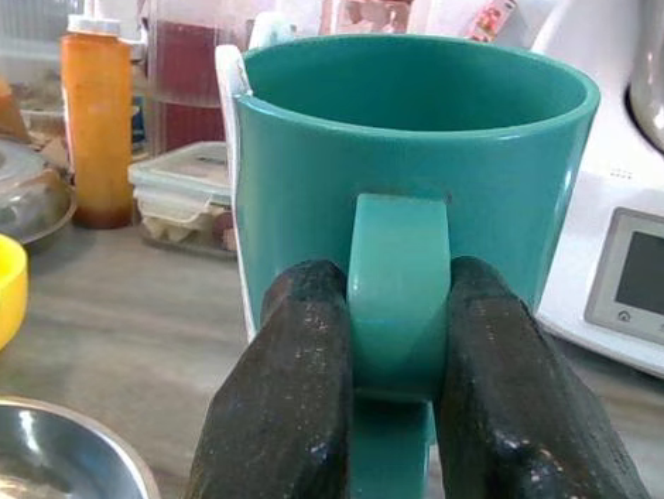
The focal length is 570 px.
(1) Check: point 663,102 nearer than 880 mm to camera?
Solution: yes
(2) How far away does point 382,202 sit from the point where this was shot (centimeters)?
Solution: Roughly 9.4 cm from the viewpoint.
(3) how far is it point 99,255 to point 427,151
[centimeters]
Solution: Around 40.2 cm.
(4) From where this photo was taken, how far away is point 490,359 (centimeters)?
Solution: I'd estimate 6.6 cm.
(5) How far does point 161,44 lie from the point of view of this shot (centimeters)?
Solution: Roughly 58.4 cm from the viewpoint.
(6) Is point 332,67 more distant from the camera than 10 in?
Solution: no
